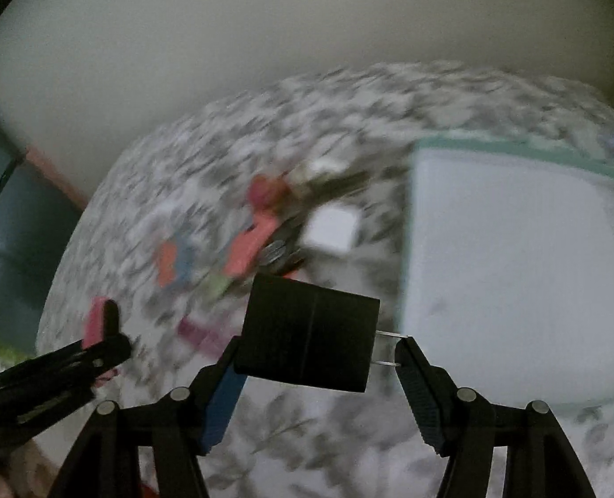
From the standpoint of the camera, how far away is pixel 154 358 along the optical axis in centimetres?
25.8

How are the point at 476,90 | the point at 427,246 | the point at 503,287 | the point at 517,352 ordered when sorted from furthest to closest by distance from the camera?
the point at 476,90 > the point at 427,246 > the point at 503,287 > the point at 517,352

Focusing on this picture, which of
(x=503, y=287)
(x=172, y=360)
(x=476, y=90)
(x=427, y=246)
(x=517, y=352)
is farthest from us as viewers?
(x=476, y=90)

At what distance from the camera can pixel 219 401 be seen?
7.5 centimetres

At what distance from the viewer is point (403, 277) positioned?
20.6 cm

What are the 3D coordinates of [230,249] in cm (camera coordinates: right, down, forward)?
(-7.7, 0.0, 26.7)

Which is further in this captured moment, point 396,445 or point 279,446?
point 279,446

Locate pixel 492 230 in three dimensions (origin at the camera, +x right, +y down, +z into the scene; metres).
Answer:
(0.161, -0.019, 0.199)

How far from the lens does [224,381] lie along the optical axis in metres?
0.083

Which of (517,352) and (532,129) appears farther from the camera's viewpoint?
(532,129)

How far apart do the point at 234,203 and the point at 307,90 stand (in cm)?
26.4

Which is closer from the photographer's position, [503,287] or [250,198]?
[503,287]

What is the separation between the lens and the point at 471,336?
0.167m

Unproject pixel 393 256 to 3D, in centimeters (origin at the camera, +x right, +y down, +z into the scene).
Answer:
(7.4, 0.6, 22.5)

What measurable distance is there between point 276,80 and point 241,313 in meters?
0.515

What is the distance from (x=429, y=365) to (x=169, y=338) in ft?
0.892

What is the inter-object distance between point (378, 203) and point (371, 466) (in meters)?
0.230

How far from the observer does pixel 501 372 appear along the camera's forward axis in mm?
145

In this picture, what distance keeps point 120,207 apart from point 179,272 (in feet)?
1.148

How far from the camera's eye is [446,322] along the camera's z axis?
0.179 metres

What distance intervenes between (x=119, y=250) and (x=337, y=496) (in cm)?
46.8

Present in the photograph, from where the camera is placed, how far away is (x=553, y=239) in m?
0.170

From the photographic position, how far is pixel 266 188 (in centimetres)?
27.2
